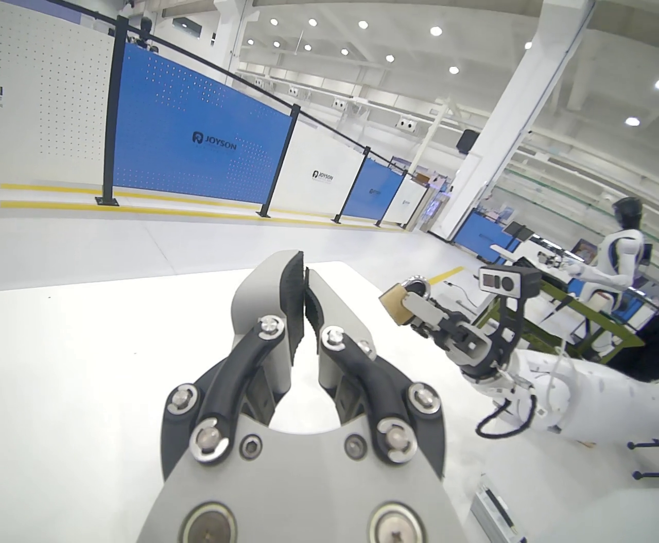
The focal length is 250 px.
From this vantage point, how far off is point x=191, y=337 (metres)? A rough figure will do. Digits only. 0.38
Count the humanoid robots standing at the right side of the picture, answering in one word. One
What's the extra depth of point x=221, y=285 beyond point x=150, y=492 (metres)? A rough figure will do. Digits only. 0.30
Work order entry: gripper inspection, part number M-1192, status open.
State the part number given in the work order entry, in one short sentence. The part number is M-1192.
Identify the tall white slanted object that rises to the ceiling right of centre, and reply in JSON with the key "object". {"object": "pillar"}
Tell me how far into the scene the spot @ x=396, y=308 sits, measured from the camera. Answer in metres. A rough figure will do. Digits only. 0.30
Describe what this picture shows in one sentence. A gripper reaches over a white surface in a bright industrial hall, with another robot arm holding a tan block on the right, a humanoid robot beyond it, and blue and white partition panels in the background.
